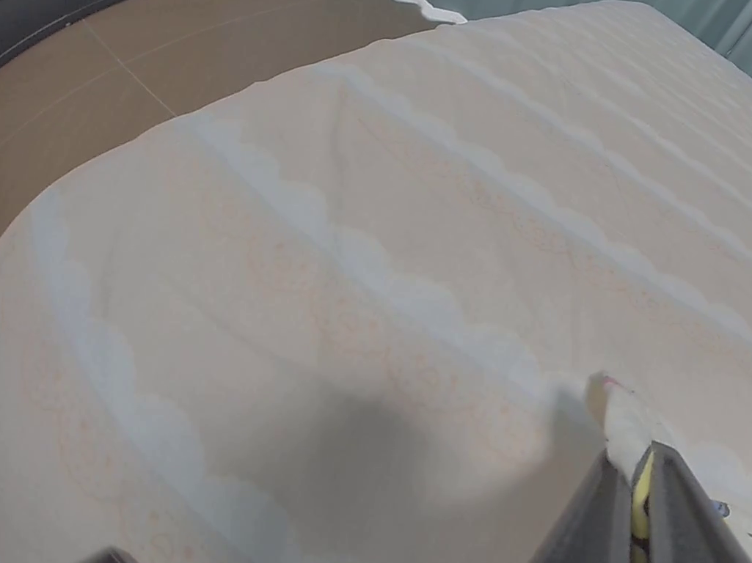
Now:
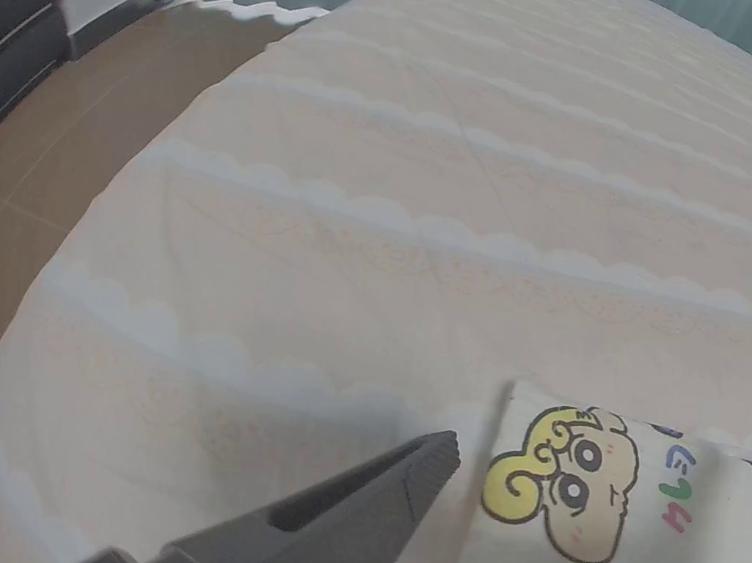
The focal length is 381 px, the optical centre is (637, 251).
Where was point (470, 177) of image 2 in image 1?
[609, 192]
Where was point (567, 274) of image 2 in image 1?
[677, 298]
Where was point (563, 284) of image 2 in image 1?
[673, 304]
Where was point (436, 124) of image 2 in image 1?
[585, 139]
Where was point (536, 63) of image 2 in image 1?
[669, 116]
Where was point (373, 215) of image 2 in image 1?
[525, 192]
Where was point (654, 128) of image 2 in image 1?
out of view
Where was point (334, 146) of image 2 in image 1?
[499, 126]
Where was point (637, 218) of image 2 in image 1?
[739, 271]
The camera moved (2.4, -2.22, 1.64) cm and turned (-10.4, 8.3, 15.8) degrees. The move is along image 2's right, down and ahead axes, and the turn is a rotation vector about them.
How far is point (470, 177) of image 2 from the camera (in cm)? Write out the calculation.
Match in image 1: (609, 192)
Lens distortion: too large to triangulate
Depth by eye ≈ 17.3 cm
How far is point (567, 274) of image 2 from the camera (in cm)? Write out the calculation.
Match in image 1: (677, 298)
Lens distortion: small
Without the rotation = (677, 298) rotated by (10.4, -8.3, -15.8) degrees = (624, 224)
Disparity in x = 624 - 567 = 57 px
Pixels from centre = 624 - 637 = -13 px
Depth = (focal length · move right - pixels from centre · move ahead) / disparity = (381 · 2.4 - (-13) · 1.64) / 57 = (914.4 - (-21.32)) / 57 = 935.72 / 57 = 16.4 cm
